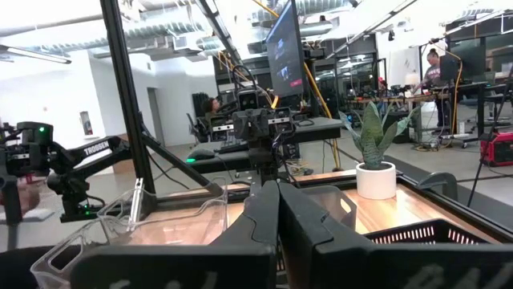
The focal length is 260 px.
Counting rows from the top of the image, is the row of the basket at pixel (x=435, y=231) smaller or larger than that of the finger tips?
The row number is larger for the basket at pixel (x=435, y=231).
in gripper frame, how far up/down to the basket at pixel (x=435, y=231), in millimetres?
You'd move 221 millimetres down.
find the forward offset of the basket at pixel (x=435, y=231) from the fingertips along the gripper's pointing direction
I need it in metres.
Approx. 0.245 metres.
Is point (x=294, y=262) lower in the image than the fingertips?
Yes.
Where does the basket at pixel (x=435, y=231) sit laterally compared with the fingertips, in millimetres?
Maybe 284 millimetres right.
